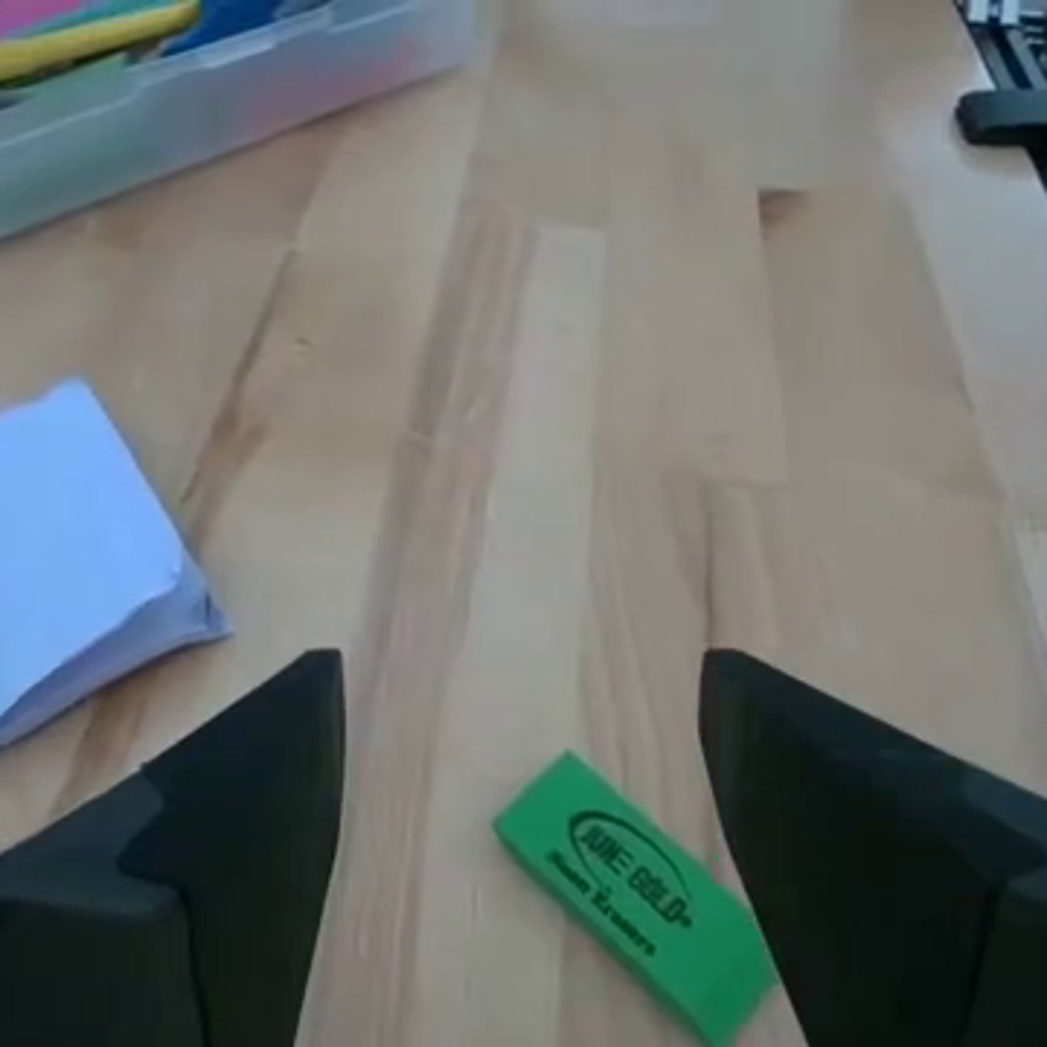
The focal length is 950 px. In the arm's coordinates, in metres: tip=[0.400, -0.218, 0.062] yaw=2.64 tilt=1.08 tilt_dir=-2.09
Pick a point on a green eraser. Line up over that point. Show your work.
Green eraser: at (635, 891)
Where the gripper would land: (491, 900)
Error right in the picture ≈ 0.023 m
Error up in the picture ≈ 0.000 m
Picture right, in the arm's axes = (cos(yaw), sin(yaw)) = (cos(2.64), sin(2.64)) = (-0.877, 0.481)
Picture up, in the arm's axes = (-sin(yaw), cos(yaw)) = (-0.481, -0.877)
Move = error right × picture right + error up × picture up = 0.023 × (-0.877, 0.481) + 0.000 × (-0.481, -0.877) = (-0.020, 0.011) m
Goal = tip + move = (0.400, -0.218) + (-0.020, 0.011) = (0.380, -0.207) m
Distance to move = √((-0.020)² + 0.011²) = 0.023 m
Lined up already (within 0.02 m)? 0.023 ≥ 0.02, so no
